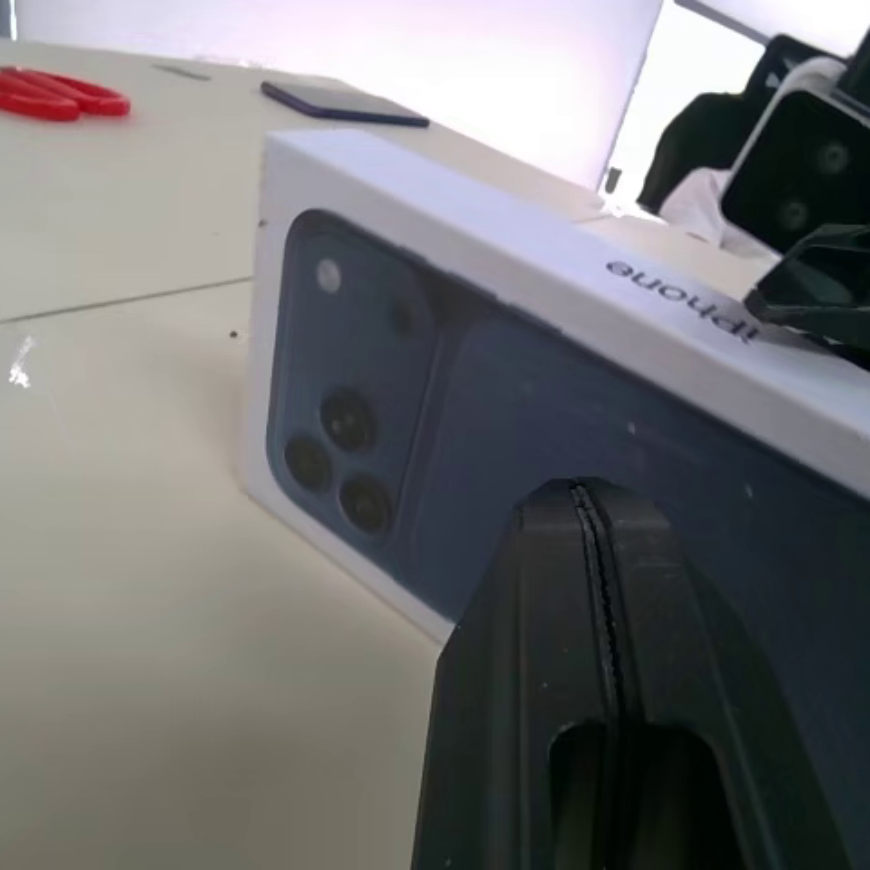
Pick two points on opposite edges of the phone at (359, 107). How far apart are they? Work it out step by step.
Physical size ≈ 16.4 cm
Endpoints: (263, 93), (426, 118)
Apparent size = √((426 − 263)² + (118 − 93)²) = 165 px
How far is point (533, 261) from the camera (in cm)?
12.7
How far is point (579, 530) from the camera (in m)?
0.07
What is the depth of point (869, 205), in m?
0.18
